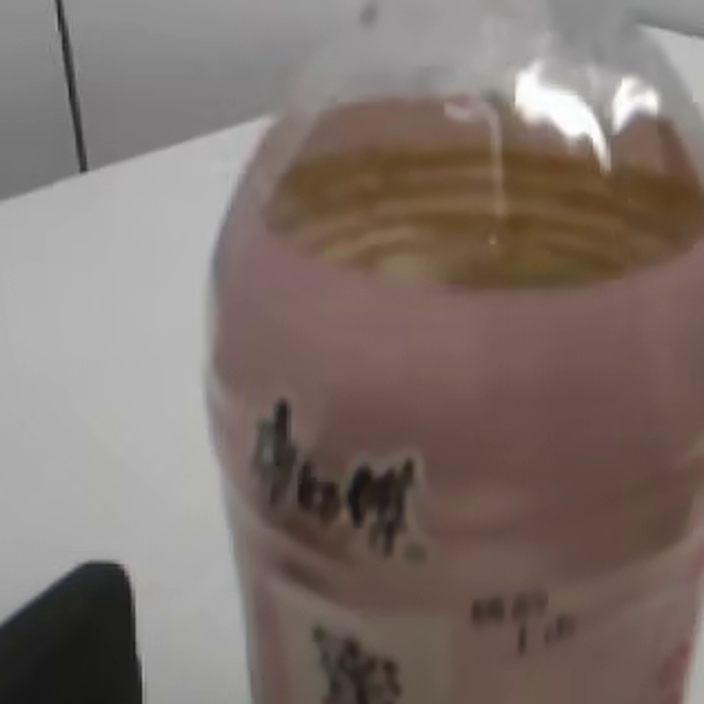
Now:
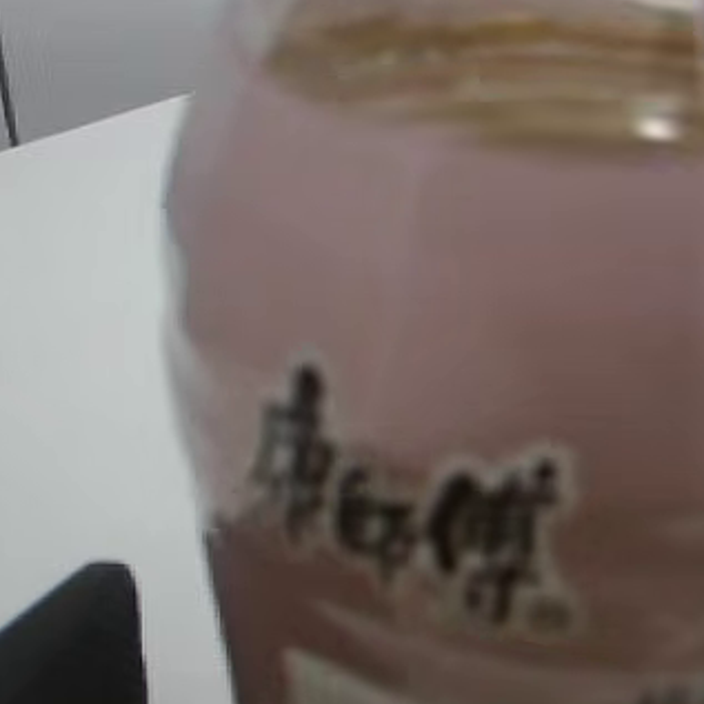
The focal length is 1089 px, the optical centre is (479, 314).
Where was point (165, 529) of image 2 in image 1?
[198, 523]
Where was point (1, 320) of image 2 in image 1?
[62, 336]
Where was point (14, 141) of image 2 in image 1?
[77, 168]
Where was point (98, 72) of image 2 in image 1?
[154, 105]
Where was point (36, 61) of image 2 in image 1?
[98, 96]
